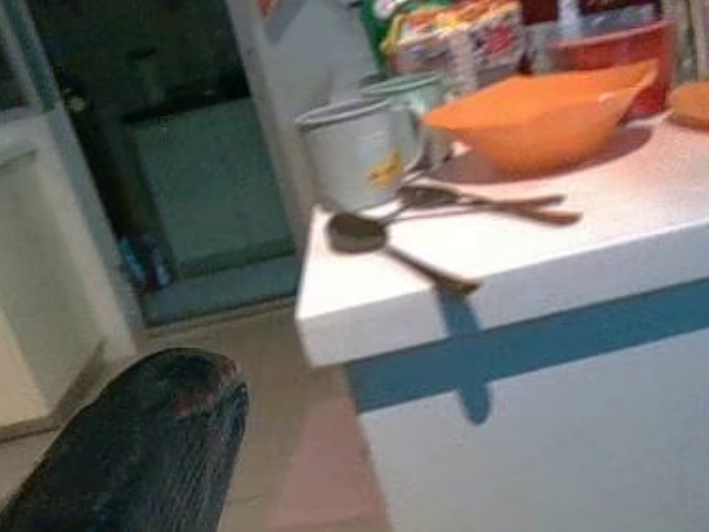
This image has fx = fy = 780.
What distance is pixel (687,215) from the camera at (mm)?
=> 436 millimetres
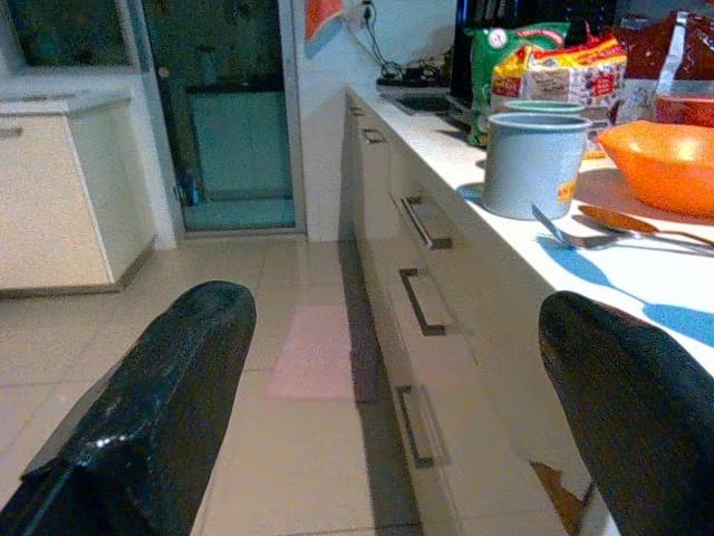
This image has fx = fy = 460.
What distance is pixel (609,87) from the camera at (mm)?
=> 555 millimetres
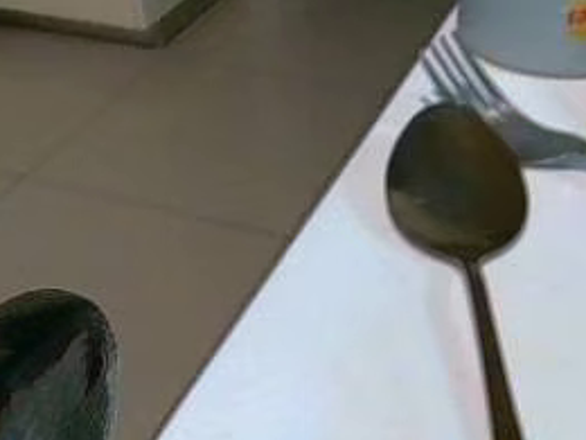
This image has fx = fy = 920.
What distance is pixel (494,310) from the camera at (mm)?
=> 231 millimetres
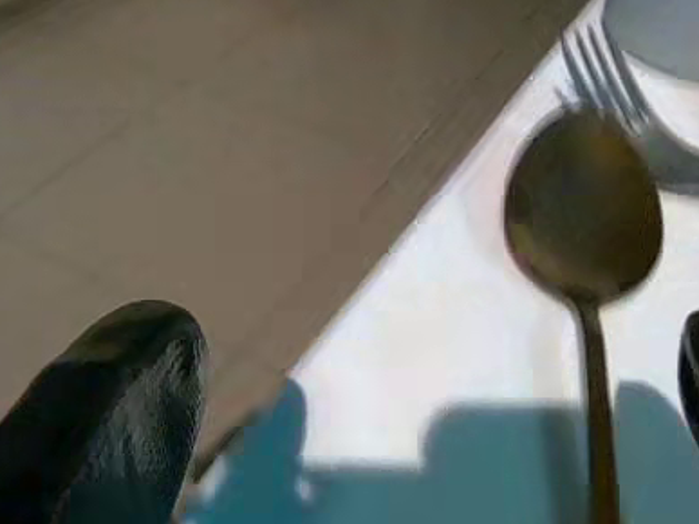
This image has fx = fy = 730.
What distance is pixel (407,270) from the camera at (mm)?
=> 188 millimetres
